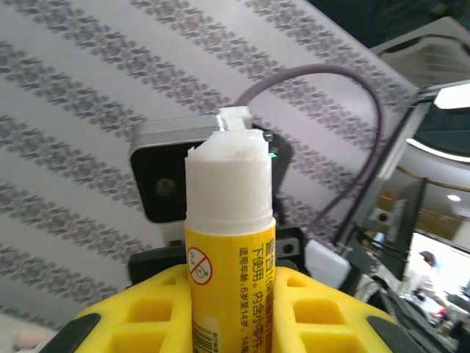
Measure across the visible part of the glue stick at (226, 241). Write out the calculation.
True span: about 2.4 cm
Edge pixels: (186, 241), (274, 241)
Span in the image = 274 - 186 = 88 px
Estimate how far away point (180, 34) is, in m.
0.64
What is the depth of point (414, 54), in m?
2.47
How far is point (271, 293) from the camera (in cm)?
7.8
